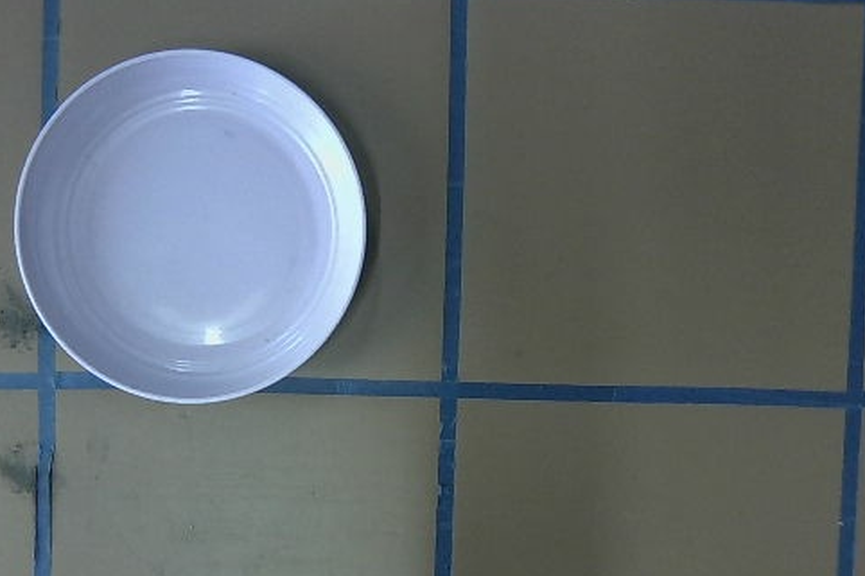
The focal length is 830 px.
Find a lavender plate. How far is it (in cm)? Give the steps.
Location: (187, 226)
Edge pixels: (190, 49), (190, 402)
Apparent span = 402 - 49 = 353 px
Real span ~ 19.8 cm
Distance = focal length * real span / apparent span = 830 * 19.8 / 353 = 46.6 cm
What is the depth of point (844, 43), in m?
0.484
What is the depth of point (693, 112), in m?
0.486
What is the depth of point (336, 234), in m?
0.480
